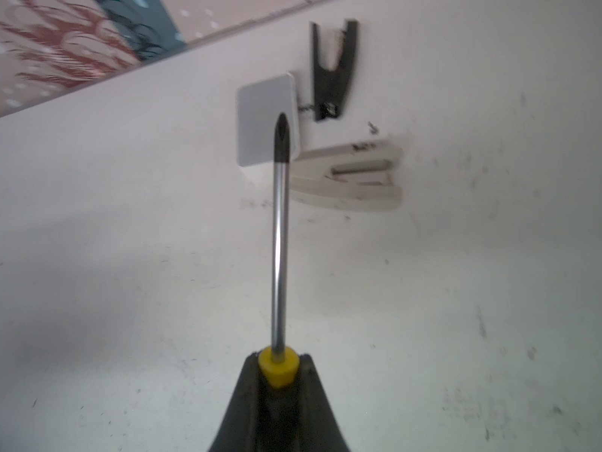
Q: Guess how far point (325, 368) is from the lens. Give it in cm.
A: 22.2 cm from the camera.
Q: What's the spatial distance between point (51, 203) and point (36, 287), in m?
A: It's about 0.110 m.
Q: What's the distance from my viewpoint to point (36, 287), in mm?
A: It's 298 mm away.
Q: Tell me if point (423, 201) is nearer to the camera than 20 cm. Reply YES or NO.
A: NO
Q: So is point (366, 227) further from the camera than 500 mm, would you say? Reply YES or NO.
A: NO
